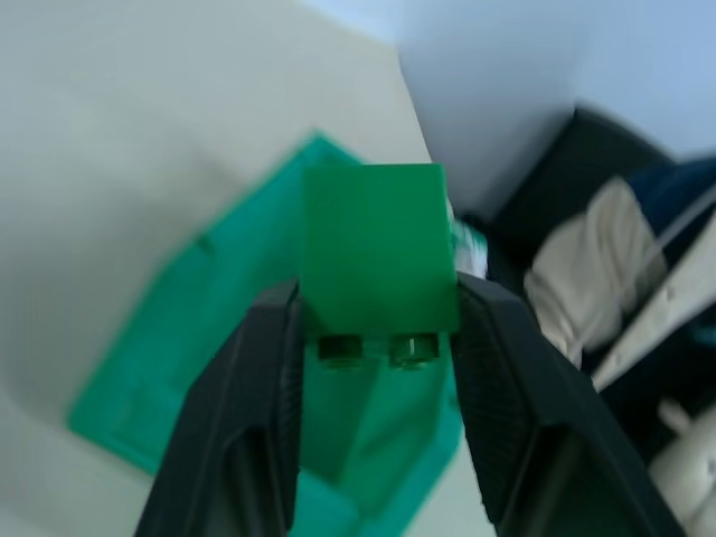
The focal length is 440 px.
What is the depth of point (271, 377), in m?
0.063
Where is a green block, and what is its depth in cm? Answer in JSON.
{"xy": [378, 250], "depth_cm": 9.1}
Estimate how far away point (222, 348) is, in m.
0.069
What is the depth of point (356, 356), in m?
0.090
